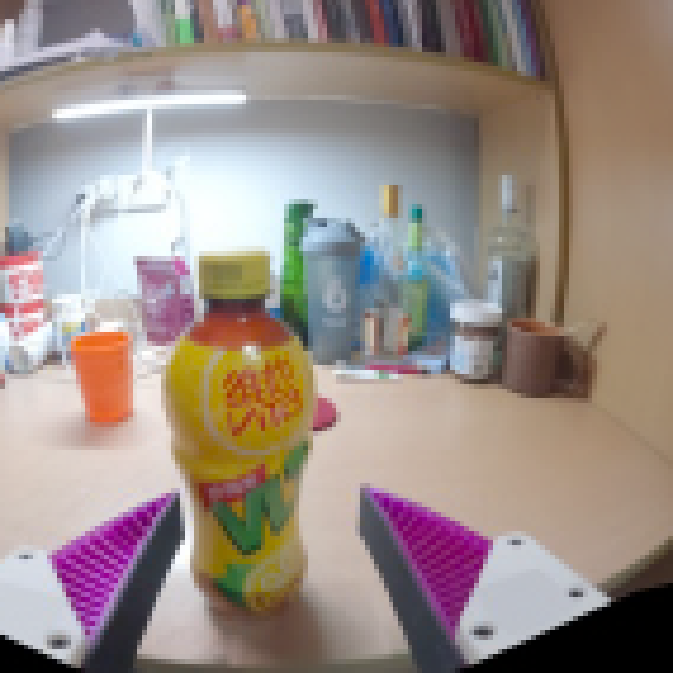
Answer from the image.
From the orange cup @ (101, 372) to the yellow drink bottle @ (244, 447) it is 32 centimetres.
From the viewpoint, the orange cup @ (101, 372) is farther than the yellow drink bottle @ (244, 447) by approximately 24 centimetres.
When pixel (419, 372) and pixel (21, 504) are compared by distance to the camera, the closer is pixel (21, 504).
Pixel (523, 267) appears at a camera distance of 64 centimetres.
